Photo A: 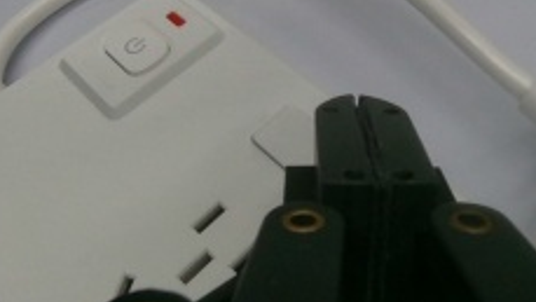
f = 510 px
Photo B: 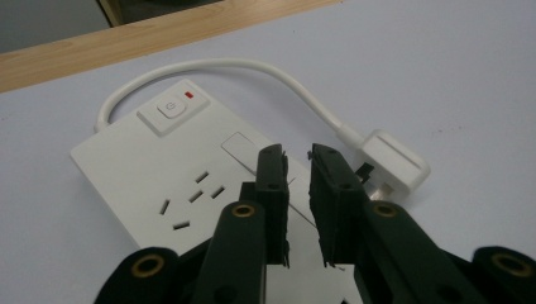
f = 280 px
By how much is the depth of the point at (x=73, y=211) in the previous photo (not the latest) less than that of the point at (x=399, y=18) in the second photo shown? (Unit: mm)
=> 149 millimetres
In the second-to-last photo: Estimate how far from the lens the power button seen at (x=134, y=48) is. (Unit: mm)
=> approximately 139 millimetres
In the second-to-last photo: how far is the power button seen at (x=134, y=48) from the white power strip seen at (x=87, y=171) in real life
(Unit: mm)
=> approximately 36 millimetres
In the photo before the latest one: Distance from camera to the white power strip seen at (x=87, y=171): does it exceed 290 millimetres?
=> no
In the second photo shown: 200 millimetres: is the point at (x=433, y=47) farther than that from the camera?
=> yes
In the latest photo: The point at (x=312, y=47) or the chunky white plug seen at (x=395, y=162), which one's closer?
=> the chunky white plug seen at (x=395, y=162)
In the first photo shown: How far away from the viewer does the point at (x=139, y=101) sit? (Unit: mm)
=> approximately 133 millimetres
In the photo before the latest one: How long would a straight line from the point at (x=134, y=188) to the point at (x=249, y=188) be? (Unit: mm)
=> approximately 27 millimetres
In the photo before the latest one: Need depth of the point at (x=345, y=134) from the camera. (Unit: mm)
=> approximately 90 millimetres
